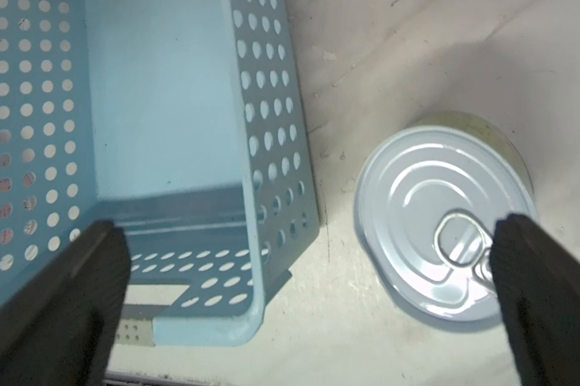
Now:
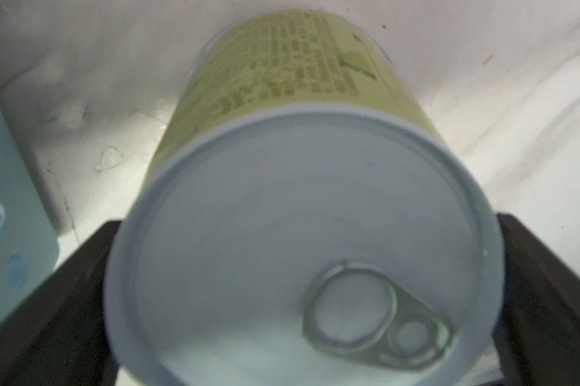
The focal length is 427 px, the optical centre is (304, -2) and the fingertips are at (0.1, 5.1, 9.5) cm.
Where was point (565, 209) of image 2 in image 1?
out of view
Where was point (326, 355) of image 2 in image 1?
[446, 266]
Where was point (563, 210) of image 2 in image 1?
out of view
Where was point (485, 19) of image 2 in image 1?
out of view
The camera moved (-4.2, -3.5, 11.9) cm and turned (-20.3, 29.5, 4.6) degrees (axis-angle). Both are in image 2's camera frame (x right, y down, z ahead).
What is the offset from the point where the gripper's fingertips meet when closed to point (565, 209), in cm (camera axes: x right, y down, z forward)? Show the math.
Same point in image 1: out of view, so can't triangulate
Depth: about 15.8 cm
Right of the camera: about 9.7 cm
Down from the camera: about 7.3 cm
From the fingertips = (right, down, depth) - fingertips = (9.7, 7.3, 15.8) - (0.1, 5.1, 9.5) = (9.6, 2.2, 6.3) cm
If I closed now, would that point be between the fingertips? no
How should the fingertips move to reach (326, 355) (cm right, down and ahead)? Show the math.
Same point in image 1: (446, 266)
Lens distortion: small
Without the rotation = (446, 266) rotated by (20.3, -29.5, -4.6) degrees = (227, 78)
Shift in y = 78 - 355 = -277 px
Pixels from centre = 78 - (-2) = 80 px
Depth = (focal length * move down - pixels from centre * move ahead) / shift = (427 * (-3.5) - 80 * 11.9) / (-277) = (-1494.5 - 952) / (-277) = -2446.5 / (-277) = 8.8 cm
Right of the camera: about 0.5 cm
Down from the camera: about 6.9 cm
From the fingertips = (right, down, depth) - fingertips = (0.5, 6.9, 8.8) - (0.1, 5.1, 9.5) = (0.4, 1.8, -0.7) cm
If I closed now, would that point be between the fingertips? maybe
